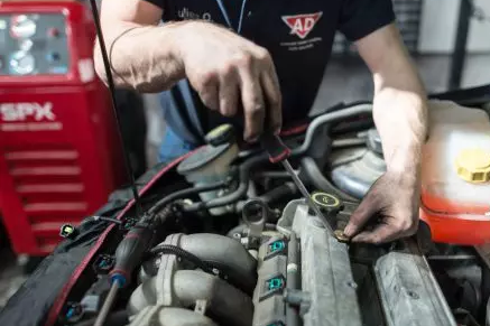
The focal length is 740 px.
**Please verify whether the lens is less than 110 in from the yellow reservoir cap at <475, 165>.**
Yes.

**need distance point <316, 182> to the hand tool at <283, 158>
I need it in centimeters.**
Looks like 12.9 cm.

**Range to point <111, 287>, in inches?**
36.9 in from the camera.

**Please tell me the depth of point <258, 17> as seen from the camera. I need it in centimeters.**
Depth: 137.4 cm.

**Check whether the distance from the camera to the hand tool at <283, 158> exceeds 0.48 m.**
Yes.

